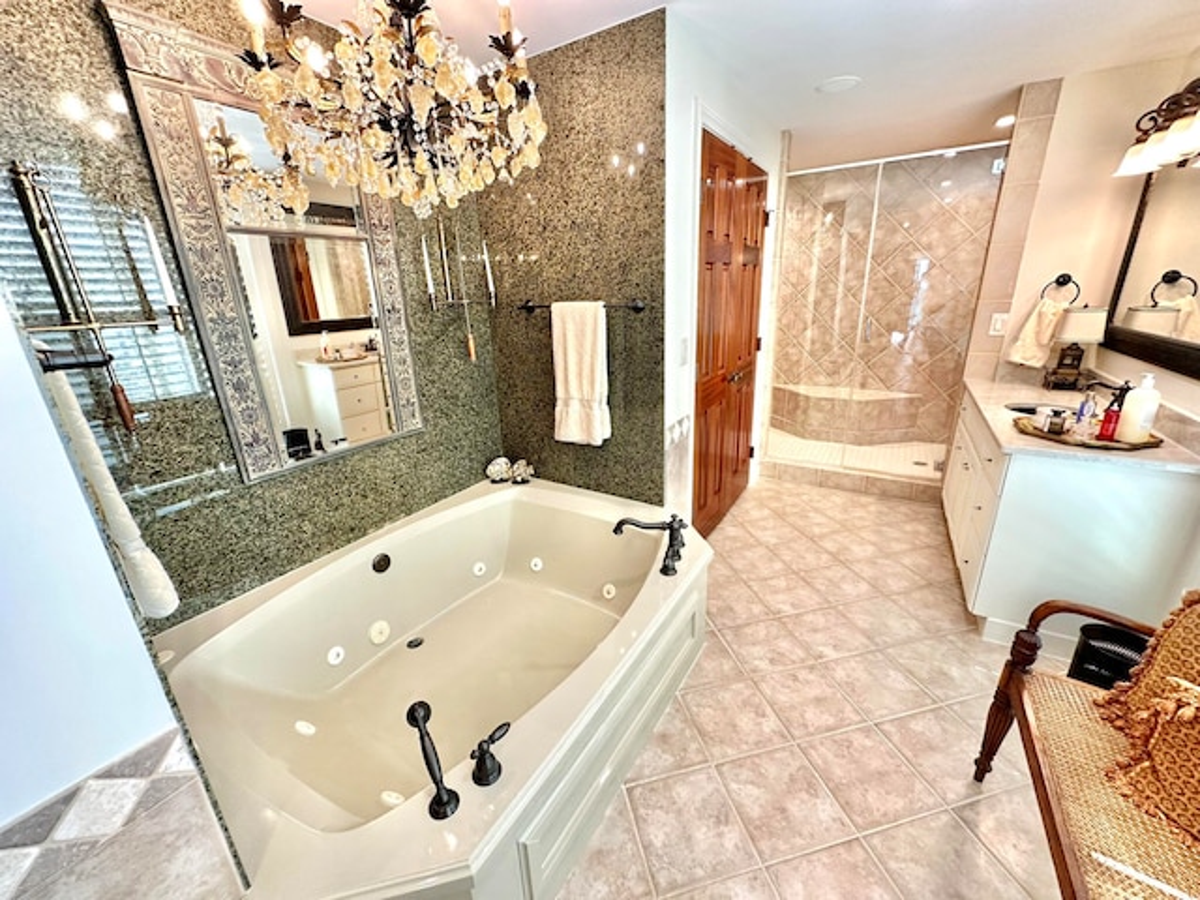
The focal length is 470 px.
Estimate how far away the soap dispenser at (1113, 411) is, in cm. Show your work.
Endpoints: (1108, 384), (1108, 441)
Physical size ≈ 21.3 cm
Size in pixels = 441 − 384 = 57 px
Depth = focal length × physical size / size in pixels = 470 × 21.3 / 57 = 175.6 cm
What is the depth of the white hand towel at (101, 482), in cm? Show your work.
Endpoints: (59, 371), (166, 618)
Physical size ≈ 36.6 cm
Size in pixels = √((166 − 59)² + (618 − 371)²) = 269 px
Depth = focal length × physical size / size in pixels = 470 × 36.6 / 269 = 63.9 cm
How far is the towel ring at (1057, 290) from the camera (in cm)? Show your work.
Endpoints: (1040, 292), (1081, 292)
Physical size ≈ 21.4 cm
Size in pixels = 1081 − 1040 = 41 px
Depth = focal length × physical size / size in pixels = 470 × 21.4 / 41 = 245.3 cm
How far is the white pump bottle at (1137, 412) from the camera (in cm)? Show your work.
Endpoints: (1151, 373), (1130, 444)
Physical size ≈ 26.6 cm
Size in pixels = √((1151 − 1130)² + (444 − 373)²) = 74 px
Depth = focal length × physical size / size in pixels = 470 × 26.6 / 74 = 168.9 cm
